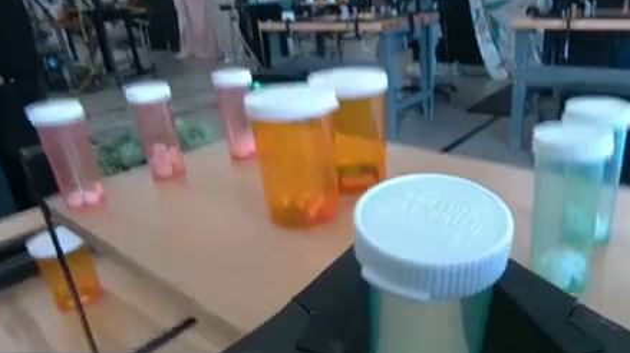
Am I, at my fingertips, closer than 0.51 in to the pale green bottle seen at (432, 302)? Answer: no
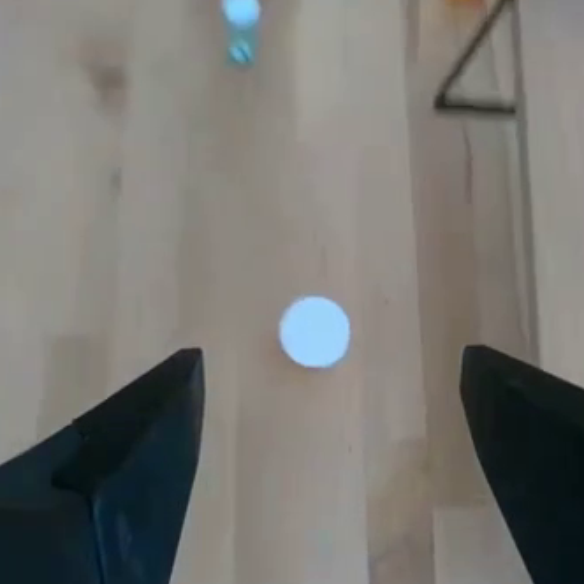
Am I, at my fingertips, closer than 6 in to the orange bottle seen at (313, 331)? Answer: no
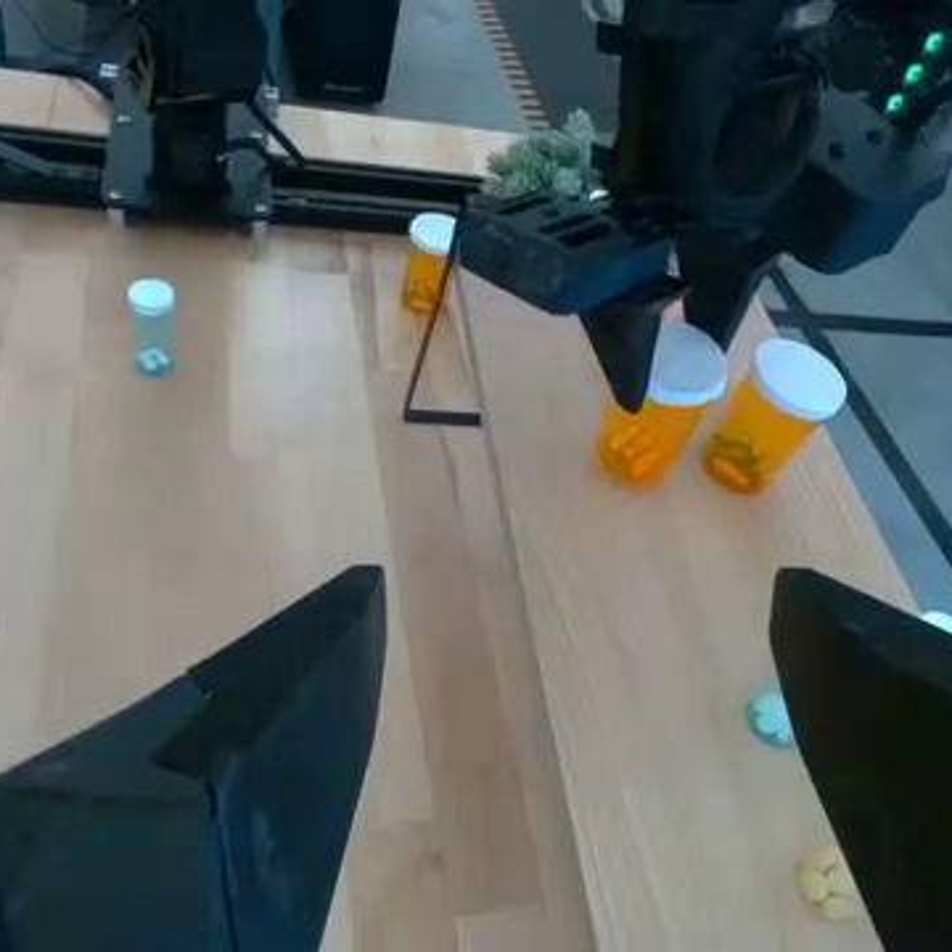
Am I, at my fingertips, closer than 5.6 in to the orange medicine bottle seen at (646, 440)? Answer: no
